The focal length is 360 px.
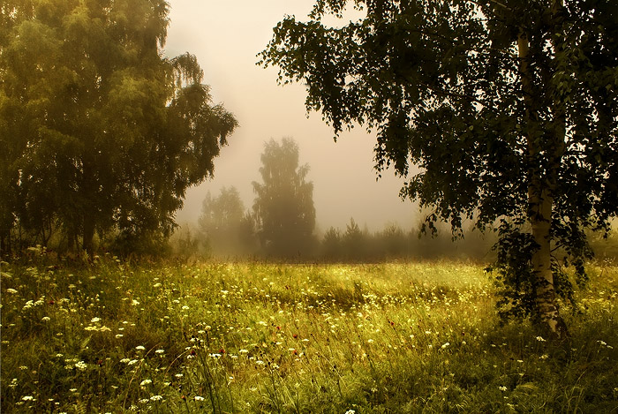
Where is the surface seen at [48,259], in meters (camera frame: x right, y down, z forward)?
(-7.59, 1.55, 10.41)

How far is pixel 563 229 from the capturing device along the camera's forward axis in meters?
6.12

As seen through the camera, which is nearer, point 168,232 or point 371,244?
point 168,232

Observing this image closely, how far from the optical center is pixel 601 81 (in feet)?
13.6

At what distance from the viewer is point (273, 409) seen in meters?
3.73

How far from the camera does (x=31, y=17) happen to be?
14.1 m

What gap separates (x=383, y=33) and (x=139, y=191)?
13780mm

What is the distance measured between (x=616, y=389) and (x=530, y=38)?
4.98 metres

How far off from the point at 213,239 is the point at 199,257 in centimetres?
2264

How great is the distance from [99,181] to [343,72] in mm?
13221

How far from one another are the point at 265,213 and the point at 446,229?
19813 mm

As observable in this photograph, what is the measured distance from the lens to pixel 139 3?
52.4 feet

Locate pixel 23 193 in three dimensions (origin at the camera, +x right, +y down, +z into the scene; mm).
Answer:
(-10254, -475, 12805)

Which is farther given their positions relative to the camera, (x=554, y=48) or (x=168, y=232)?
(x=168, y=232)

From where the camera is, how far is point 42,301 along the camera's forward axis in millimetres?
5945

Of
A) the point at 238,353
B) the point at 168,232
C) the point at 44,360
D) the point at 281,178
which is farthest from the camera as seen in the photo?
the point at 281,178

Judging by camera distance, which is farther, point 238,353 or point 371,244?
point 371,244

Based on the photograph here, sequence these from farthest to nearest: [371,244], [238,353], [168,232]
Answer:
[371,244] > [168,232] > [238,353]

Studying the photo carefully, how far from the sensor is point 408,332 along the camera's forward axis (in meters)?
6.34

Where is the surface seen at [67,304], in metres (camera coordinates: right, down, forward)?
(-4.62, 1.88, 6.82)

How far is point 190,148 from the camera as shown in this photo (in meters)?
17.3

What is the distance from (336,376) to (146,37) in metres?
17.8

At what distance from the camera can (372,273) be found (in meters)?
13.8
